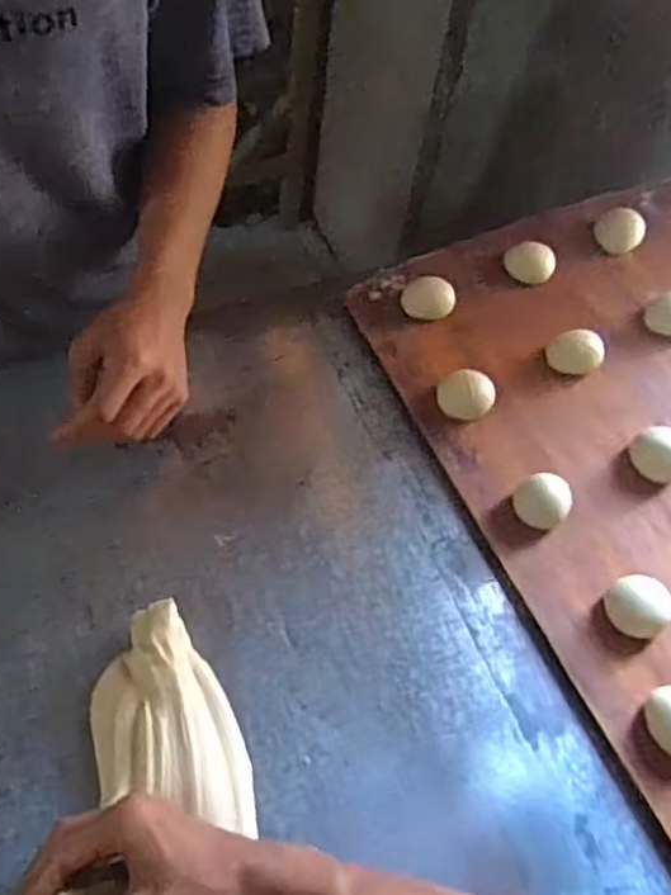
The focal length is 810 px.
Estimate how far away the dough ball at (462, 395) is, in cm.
64.5
